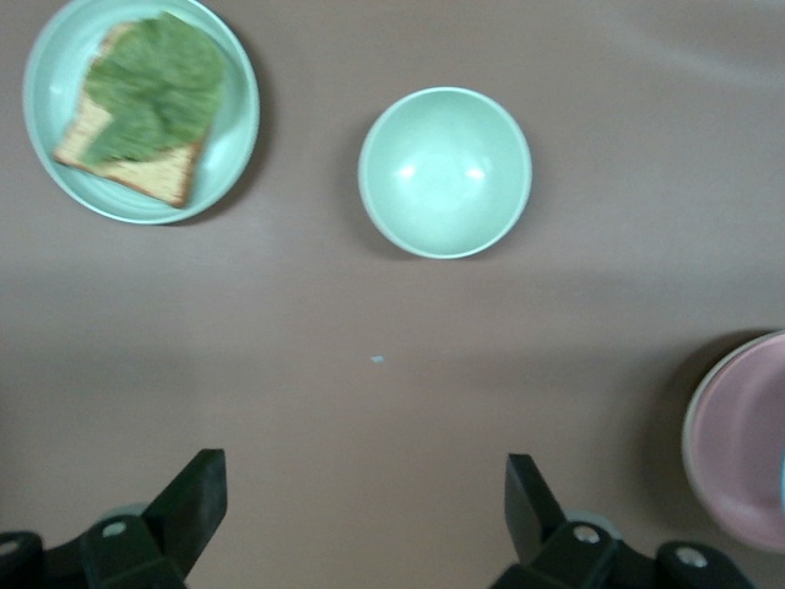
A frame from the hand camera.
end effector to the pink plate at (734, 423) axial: 26 centimeters
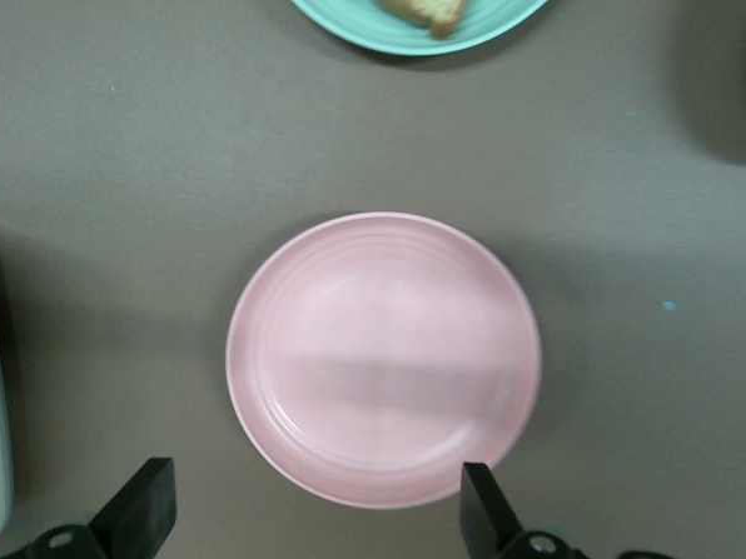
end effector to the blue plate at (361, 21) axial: 13 centimeters
